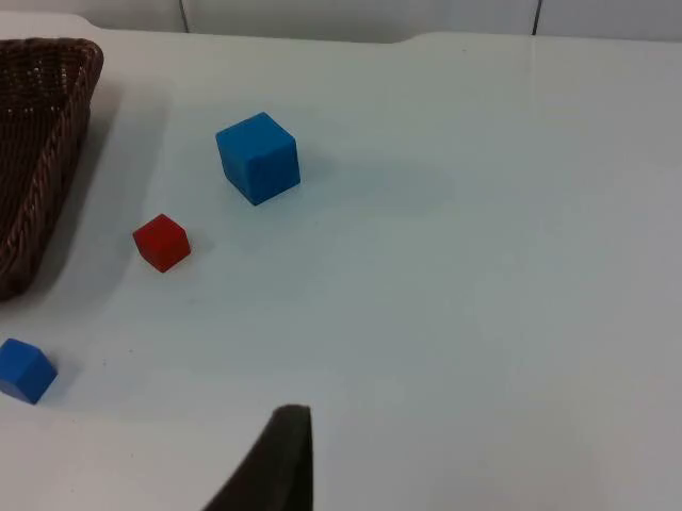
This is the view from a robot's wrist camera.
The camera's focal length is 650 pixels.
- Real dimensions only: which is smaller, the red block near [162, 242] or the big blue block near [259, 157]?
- The red block.
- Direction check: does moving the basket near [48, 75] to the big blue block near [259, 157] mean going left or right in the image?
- Right.
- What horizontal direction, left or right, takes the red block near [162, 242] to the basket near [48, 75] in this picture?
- Left.
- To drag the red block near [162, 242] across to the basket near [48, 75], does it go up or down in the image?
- Up.
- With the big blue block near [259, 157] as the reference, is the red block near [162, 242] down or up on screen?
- Down.
